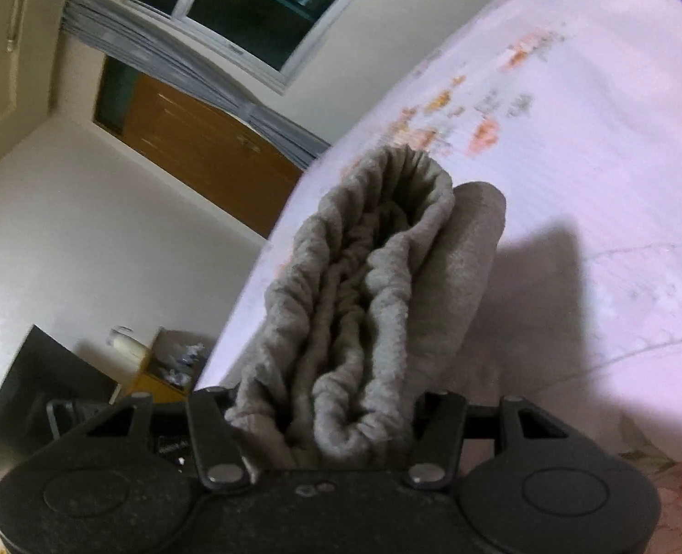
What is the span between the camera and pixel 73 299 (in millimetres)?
1741

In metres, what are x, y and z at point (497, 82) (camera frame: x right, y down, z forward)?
(0.228, -0.286, 0.399)

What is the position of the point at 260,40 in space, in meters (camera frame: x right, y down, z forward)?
(-0.475, -1.460, 1.678)

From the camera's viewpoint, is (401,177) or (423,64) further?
(423,64)

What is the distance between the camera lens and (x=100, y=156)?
2.191 metres

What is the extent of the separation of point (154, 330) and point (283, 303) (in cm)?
235.9

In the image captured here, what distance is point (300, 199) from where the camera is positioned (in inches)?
45.68

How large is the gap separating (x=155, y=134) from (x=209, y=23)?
100.6 centimetres

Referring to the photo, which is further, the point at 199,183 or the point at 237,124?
the point at 199,183

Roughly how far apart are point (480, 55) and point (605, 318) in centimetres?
61.3

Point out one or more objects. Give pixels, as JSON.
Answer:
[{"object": "bunched elastic waistband", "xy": [372, 277]}]

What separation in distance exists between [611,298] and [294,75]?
2.090 metres

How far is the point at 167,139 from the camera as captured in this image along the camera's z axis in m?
2.238

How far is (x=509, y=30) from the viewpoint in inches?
18.12

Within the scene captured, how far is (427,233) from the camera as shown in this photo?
11.6cm

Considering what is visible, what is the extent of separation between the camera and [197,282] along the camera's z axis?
243.4 cm

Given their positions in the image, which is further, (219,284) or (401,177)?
(219,284)

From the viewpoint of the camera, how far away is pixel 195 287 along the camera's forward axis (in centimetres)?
241.4
